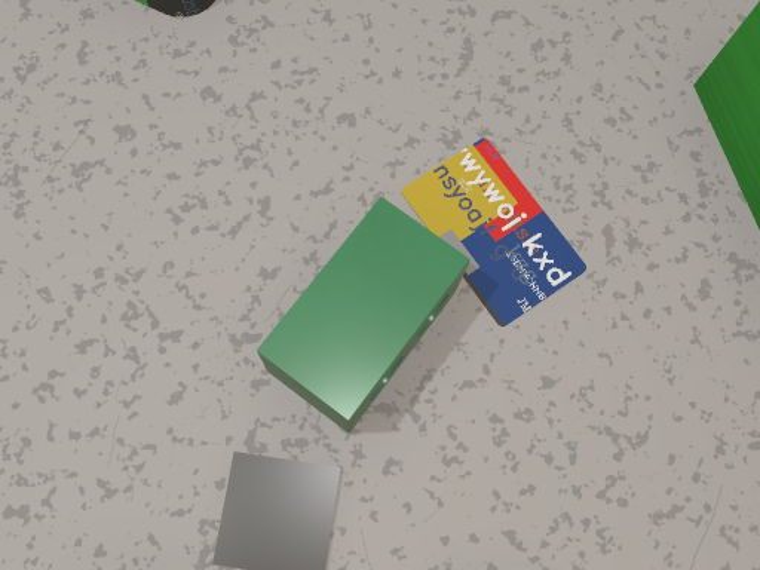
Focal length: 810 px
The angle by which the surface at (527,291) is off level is 0 degrees.
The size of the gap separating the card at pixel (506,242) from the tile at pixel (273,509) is 10.0 cm.
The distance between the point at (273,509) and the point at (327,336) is 8.6 cm.
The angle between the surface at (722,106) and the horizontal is 90 degrees.
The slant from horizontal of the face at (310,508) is 0 degrees.
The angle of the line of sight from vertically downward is 16 degrees.
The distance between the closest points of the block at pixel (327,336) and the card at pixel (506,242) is 0.7 cm.
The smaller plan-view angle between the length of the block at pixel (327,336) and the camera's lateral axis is 53 degrees.
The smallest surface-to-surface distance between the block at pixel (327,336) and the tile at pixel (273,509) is 1.6 cm.
